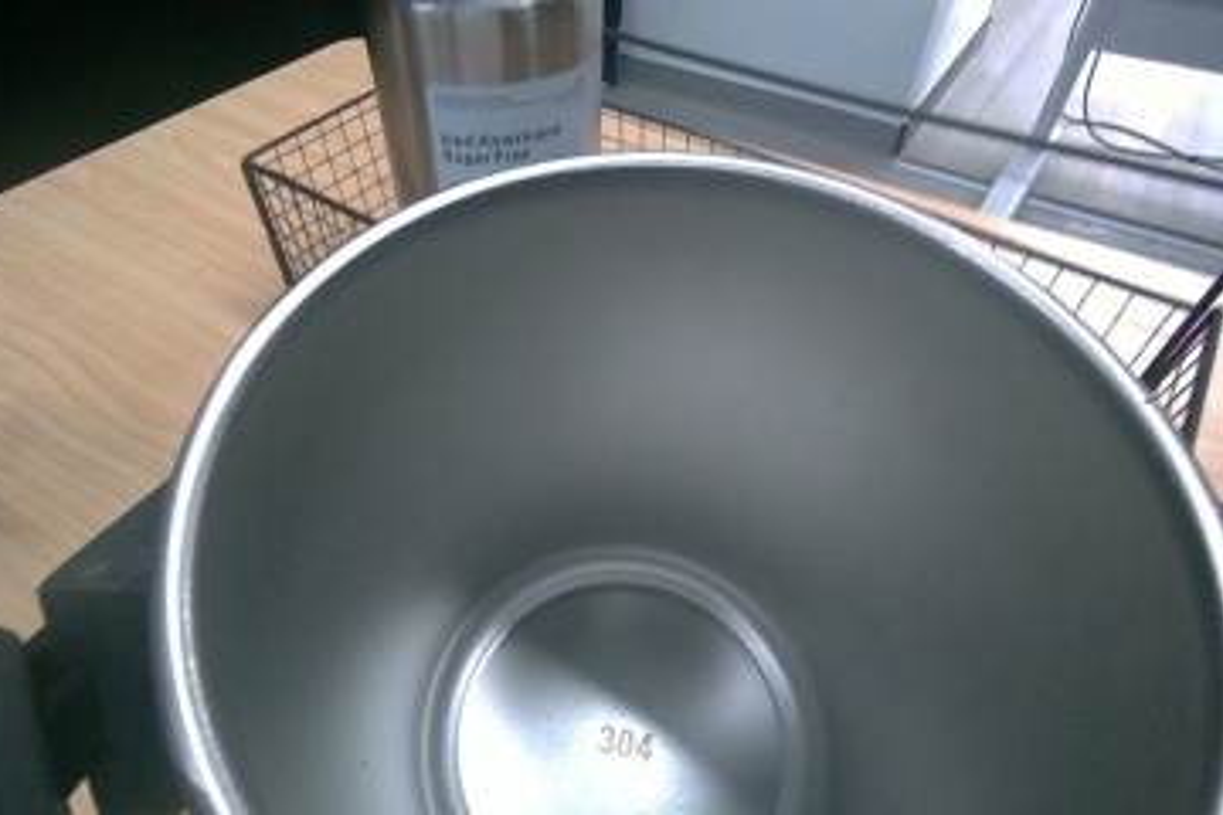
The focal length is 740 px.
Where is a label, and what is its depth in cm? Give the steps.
Pixel: (504, 127)
Edge pixels: (434, 137), (596, 118)
Size in the image = √((596 − 434)² + (137 − 118)²) = 163 px
True size ≈ 6.0 cm
Depth = focal length × true size ÷ size in the image = 740 × 6.0 ÷ 163 = 27.2 cm
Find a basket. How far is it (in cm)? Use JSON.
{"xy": [344, 178], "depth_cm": 47.5}
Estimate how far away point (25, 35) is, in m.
0.82
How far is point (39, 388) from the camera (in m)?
0.35
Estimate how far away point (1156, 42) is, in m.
1.46
